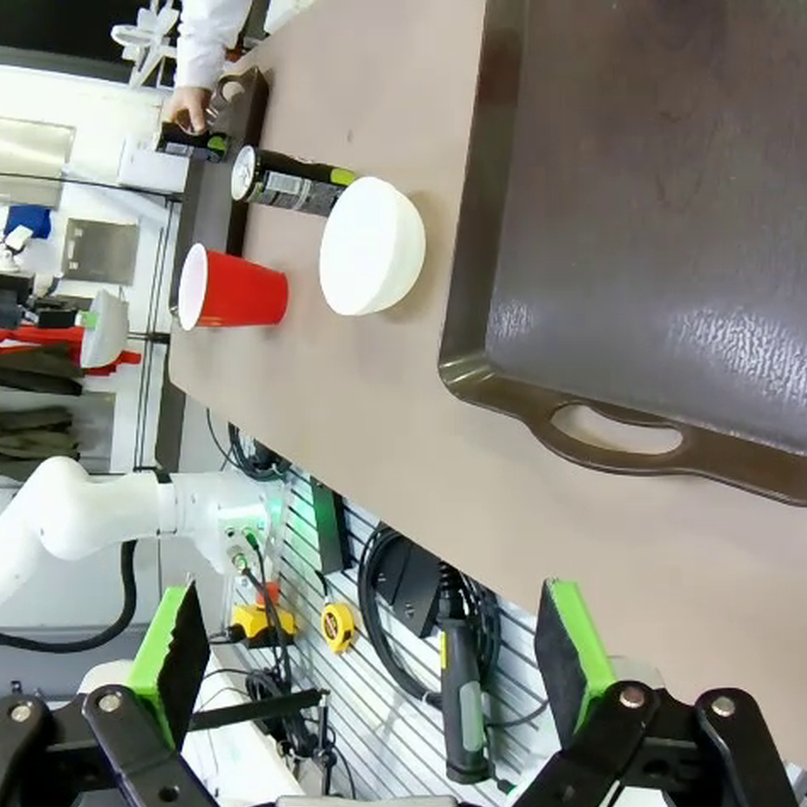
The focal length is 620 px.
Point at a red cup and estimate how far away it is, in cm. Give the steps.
Pixel: (227, 290)
Edge pixels: (232, 256), (232, 326)
Apparent size = 326 - 256 = 70 px
Physical size ~ 7.9 cm
Distance = focal length * physical size / apparent size = 620 * 7.9 / 70 = 70.0 cm
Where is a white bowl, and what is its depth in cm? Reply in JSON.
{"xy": [375, 234], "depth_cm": 45.8}
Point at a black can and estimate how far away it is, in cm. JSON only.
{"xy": [269, 177], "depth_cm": 52.5}
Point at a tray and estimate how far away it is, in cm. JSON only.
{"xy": [678, 228], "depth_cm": 28.8}
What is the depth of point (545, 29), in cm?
36.1
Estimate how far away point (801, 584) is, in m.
0.227
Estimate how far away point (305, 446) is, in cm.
65.4
